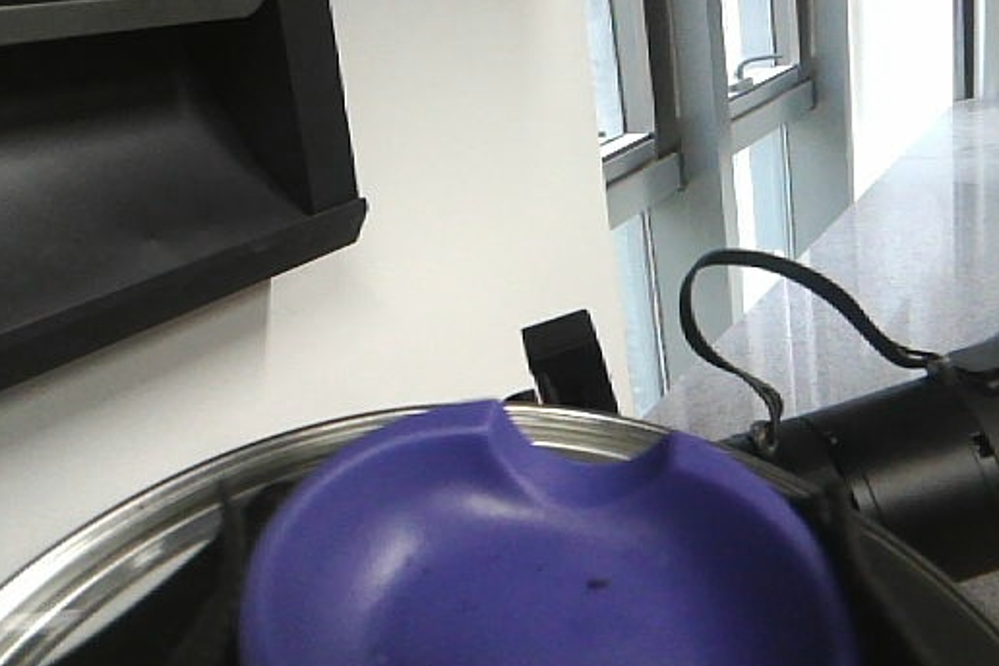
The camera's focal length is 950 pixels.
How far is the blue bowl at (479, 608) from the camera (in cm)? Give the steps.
Real span ≈ 5.7 cm
Edge pixels: (244, 595), (841, 595)
Apparent span = 841 - 244 = 597 px
Depth = focal length · real span / apparent span = 950 · 5.7 / 597 = 9.1 cm
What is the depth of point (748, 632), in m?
0.095
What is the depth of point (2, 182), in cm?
37.1
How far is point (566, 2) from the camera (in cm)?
76.0
